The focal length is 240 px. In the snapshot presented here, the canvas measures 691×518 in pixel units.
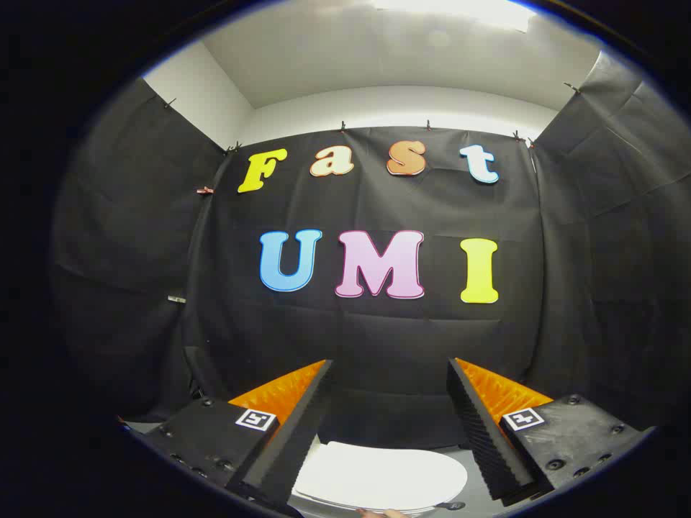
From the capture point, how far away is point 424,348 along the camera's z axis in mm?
846

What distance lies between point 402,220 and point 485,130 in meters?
1.16

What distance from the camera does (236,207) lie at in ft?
4.05

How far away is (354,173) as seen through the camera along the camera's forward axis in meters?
1.17

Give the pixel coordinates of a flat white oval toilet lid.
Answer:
(381, 475)

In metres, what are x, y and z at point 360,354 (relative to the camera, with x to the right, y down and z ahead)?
(0.046, 0.447, 0.897)

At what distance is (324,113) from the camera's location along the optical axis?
5.605ft

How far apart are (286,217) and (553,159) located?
1.53m

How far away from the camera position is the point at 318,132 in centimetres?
136.6

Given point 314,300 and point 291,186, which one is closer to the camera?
point 314,300

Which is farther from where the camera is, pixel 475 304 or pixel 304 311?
pixel 304 311

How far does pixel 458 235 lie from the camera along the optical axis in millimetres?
967

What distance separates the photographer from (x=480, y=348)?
80.4 centimetres

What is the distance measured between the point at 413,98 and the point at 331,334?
2188 mm

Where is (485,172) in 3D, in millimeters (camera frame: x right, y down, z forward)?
(751, -578, 1069)

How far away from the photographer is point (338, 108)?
1.70 m

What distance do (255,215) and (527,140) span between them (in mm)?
1925

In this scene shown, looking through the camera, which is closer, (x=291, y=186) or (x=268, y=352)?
(x=268, y=352)
